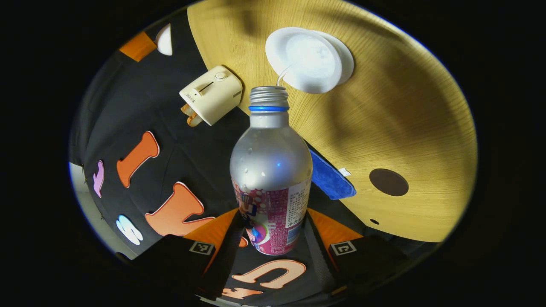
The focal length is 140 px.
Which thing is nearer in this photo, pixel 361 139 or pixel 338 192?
pixel 361 139

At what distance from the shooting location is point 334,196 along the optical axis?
54.3 centimetres

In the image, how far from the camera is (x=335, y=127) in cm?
28.3

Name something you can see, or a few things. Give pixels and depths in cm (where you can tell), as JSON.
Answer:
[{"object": "silver water bottle", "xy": [270, 166]}, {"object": "white teacup", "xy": [309, 59]}, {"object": "dark round coaster", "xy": [387, 182], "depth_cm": 24.8}]

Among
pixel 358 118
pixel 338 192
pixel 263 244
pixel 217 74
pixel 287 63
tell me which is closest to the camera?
pixel 263 244

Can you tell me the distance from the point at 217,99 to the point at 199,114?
8.6cm

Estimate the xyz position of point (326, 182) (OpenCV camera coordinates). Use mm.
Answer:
(220, 123, 519)

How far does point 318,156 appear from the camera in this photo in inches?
17.56

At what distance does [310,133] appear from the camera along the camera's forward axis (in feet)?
1.29

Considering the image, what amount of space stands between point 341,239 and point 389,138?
0.21 m

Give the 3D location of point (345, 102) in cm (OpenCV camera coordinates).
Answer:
(13.2, -11.0, 20.5)

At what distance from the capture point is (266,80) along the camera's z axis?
33.0cm

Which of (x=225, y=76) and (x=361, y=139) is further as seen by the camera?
(x=225, y=76)

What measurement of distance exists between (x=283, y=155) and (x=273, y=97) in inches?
1.82

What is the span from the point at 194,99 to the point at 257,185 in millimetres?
430

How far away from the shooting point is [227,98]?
439 mm

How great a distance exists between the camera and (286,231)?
0.11 m

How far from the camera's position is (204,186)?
511 mm
